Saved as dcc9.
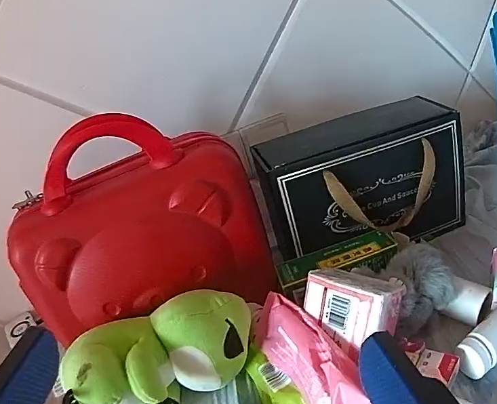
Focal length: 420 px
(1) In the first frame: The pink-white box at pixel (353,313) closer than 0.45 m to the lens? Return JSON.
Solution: {"estimate": true}
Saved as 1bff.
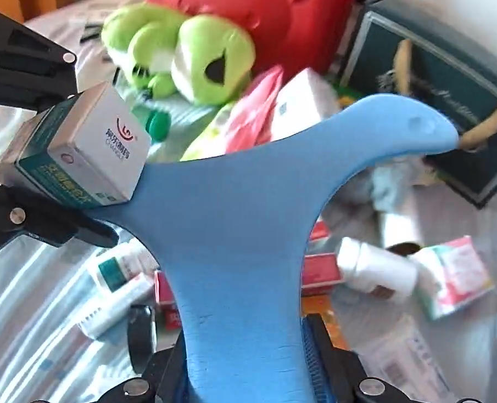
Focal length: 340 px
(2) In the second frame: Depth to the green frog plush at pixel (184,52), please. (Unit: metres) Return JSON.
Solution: {"estimate_m": 0.359}
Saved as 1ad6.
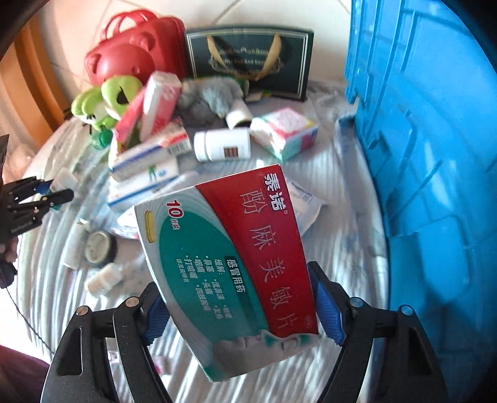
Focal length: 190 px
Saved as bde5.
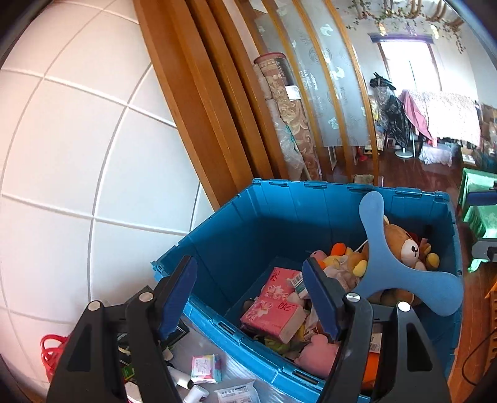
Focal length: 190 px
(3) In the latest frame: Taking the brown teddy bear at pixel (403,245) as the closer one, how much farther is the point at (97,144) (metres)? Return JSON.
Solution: {"estimate_m": 0.239}
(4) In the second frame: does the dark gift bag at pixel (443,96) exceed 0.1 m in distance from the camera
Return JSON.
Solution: {"estimate": true}
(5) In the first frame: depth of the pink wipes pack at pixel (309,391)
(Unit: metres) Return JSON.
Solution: {"estimate_m": 0.343}
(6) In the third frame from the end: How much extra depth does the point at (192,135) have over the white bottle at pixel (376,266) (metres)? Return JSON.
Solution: {"estimate_m": 0.122}
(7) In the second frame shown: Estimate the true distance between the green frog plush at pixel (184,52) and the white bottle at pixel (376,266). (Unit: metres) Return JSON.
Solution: {"estimate_m": 0.305}
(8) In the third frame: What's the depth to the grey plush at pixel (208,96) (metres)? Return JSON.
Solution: {"estimate_m": 0.262}
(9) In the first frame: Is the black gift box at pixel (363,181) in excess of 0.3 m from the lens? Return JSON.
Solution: {"estimate": true}
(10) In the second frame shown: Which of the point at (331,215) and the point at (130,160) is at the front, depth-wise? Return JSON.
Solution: {"estimate": "point at (130,160)"}
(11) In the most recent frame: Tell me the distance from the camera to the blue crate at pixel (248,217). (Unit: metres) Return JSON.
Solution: {"estimate_m": 0.589}
